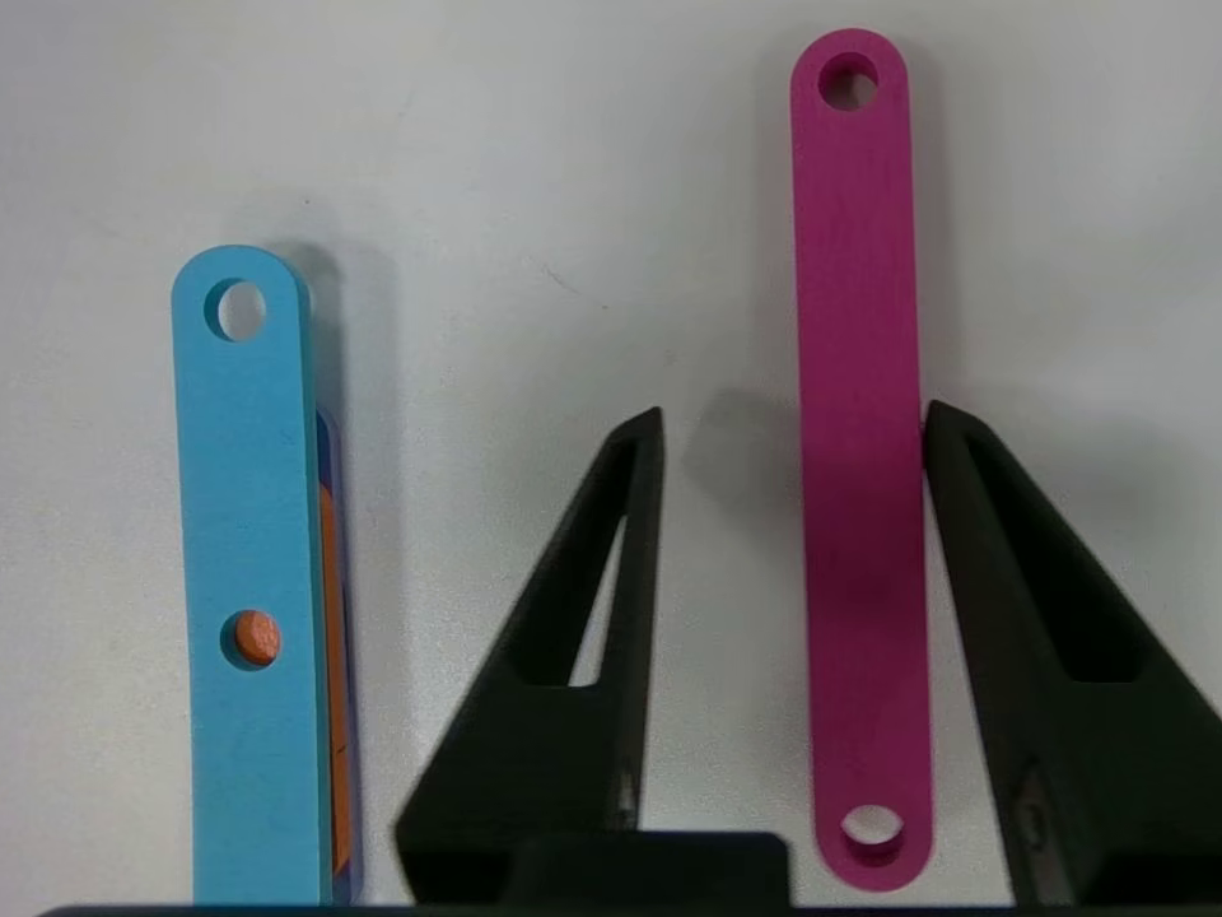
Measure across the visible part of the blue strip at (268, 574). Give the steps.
Actual size ≈ 2.1 cm
Edges: (184, 578), (319, 573)
Size in the image = √((319 − 184)² + (578 − 573)²) = 135 px
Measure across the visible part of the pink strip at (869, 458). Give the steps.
Actual size ≈ 1.8 cm
Edges: (803, 461), (921, 457)
Size in the image = √((921 − 803)² + (461 − 457)²) = 118 px
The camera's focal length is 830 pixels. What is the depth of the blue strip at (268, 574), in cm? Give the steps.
Depth = focal length × actual size / size in the image = 830 × 2.1 / 135 = 12.9 cm
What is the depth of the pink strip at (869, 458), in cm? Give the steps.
Depth = focal length × actual size / size in the image = 830 × 1.8 / 118 = 12.7 cm
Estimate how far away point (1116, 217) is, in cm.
13.1
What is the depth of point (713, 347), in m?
0.13
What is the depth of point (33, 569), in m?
0.14
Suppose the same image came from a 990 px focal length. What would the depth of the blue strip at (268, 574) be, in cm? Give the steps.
Depth = focal length × actual size / size in the image = 990 × 2.1 / 135 = 15.4 cm
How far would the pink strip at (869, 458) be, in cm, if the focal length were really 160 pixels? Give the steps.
Depth = focal length × actual size / size in the image = 160 × 1.8 / 118 = 2.4 cm
